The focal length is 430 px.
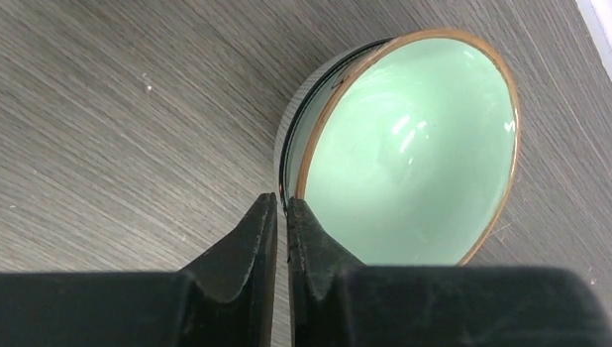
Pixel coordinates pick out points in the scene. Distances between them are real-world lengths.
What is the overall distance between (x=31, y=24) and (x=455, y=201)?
0.673 feet

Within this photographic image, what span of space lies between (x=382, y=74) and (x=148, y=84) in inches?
4.29

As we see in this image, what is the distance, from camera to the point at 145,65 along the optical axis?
0.633 ft

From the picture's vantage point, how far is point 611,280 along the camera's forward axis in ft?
1.422

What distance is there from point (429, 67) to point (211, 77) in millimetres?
103

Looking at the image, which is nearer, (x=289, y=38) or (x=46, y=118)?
(x=46, y=118)

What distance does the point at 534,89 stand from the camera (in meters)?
0.301

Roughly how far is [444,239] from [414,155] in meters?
0.043

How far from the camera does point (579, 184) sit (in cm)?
36.0

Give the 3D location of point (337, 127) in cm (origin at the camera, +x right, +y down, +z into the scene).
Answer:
(1.5, -2.2, 20.3)

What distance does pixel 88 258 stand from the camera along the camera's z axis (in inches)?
8.39

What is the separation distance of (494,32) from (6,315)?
0.294 metres

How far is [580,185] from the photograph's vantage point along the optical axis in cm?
36.1

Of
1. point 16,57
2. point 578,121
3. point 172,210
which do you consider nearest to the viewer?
point 16,57

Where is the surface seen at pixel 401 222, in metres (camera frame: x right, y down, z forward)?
(0.046, 0.024, 0.212)

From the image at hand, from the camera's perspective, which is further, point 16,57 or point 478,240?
point 478,240

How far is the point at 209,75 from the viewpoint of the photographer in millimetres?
206

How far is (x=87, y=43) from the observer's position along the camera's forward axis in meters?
0.180

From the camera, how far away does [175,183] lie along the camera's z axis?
0.717 feet

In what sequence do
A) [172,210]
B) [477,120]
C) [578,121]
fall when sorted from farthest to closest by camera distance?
[578,121], [172,210], [477,120]

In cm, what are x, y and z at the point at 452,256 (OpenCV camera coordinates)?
(6.9, 3.9, 20.8)

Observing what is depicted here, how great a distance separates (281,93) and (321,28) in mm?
40
